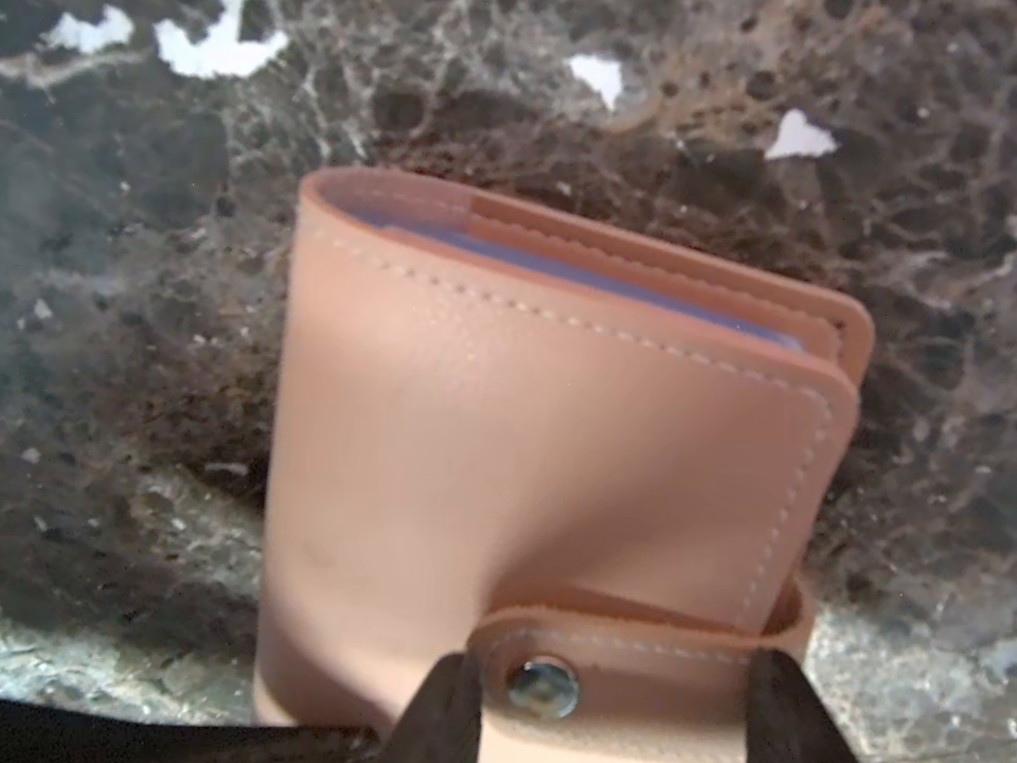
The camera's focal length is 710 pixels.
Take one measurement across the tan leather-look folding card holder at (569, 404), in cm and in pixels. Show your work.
Real span ≈ 7.9 cm
Edges: (269, 492), (813, 611)
Span in pixels = √((813 − 269)² + (611 − 492)²) = 557 px
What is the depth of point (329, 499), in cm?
9.7
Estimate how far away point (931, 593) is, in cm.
10.8
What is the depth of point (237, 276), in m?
0.115
